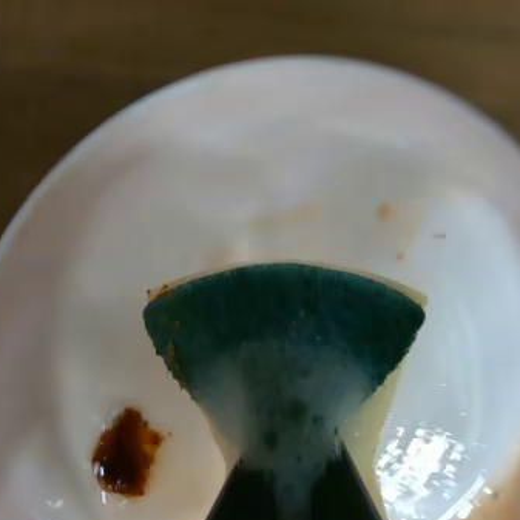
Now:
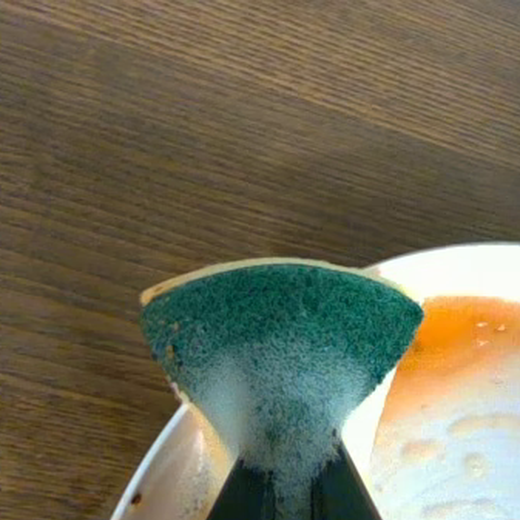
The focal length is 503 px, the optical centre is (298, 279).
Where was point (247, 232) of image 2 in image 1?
[7, 196]
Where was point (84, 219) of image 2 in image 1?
out of view
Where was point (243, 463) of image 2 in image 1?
on the gripper
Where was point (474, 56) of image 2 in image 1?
out of view
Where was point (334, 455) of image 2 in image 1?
on the gripper
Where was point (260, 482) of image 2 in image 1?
on the gripper
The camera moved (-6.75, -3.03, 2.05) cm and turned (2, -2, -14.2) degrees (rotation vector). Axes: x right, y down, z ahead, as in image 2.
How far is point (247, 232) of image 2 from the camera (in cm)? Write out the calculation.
In image 1: (7, 196)
Lens distortion: small
Without the rotation = (7, 196) rotated by (-2, 2, 14.2) degrees = (58, 150)
Disparity in x = 58 - 247 = -189 px
Pixels from centre = 58 - 298 = -240 px
Depth = (focal length * move right - pixels from centre * move ahead) / disparity = (503 * (-6.75) - (-240) * 2.05) / (-189) = (-3395.25 - (-492)) / (-189) = -2903.25 / (-189) = 15.4 cm
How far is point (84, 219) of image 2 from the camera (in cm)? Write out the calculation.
In image 1: out of view, so can't triangulate
Estimated depth: about 14.1 cm
